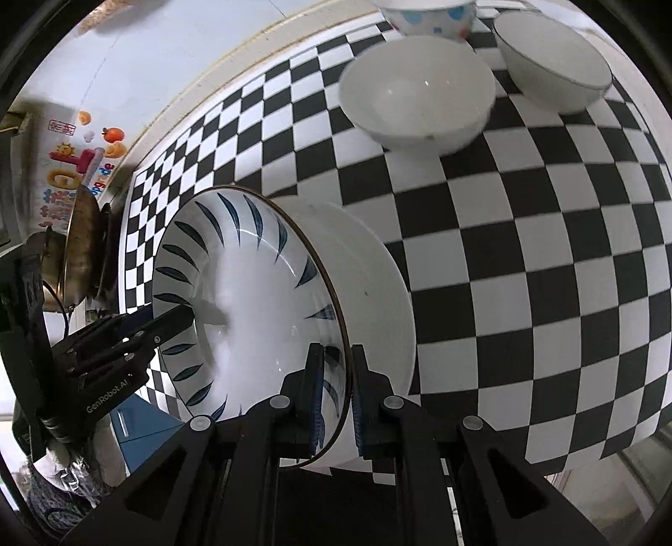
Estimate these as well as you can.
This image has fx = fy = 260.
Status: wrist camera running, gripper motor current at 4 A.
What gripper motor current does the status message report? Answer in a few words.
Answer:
4 A
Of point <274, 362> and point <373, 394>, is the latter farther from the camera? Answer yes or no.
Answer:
no
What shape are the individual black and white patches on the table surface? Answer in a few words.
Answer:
Squares
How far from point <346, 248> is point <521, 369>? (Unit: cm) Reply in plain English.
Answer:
~16 centimetres
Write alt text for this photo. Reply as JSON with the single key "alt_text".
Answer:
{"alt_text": "A black gripper at a patterned dish above a plain white plate, with bowls nearby on a black-and-white checkered surface."}
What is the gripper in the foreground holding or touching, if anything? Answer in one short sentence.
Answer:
It is gripping the rim of a white dish with dark blue leaf-like marks.
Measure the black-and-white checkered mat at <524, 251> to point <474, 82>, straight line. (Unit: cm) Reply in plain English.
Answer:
Close to 15 centimetres.
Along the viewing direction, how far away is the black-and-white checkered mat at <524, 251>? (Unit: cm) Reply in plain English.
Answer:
Approximately 14 centimetres.
